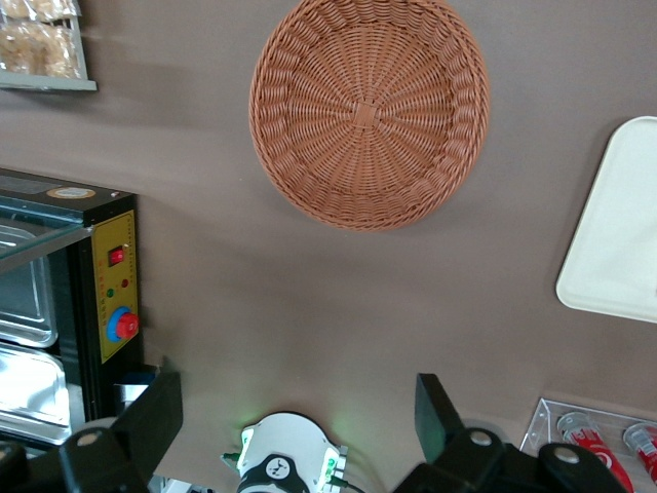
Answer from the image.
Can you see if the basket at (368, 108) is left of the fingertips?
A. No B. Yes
A
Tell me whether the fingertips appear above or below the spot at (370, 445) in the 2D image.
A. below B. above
B
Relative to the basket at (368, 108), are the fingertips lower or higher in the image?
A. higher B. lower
B
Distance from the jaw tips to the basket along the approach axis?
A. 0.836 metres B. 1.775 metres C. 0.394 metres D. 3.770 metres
C
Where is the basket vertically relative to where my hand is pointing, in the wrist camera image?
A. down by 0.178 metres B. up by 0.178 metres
B
